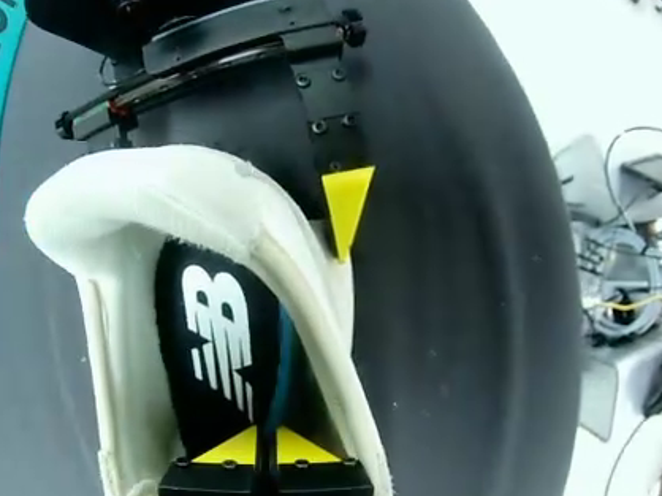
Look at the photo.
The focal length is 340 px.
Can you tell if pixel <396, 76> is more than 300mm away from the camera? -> nope
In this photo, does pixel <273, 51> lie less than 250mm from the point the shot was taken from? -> yep
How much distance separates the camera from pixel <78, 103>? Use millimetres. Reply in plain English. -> 177mm.
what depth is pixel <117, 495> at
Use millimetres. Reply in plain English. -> The depth is 66mm.
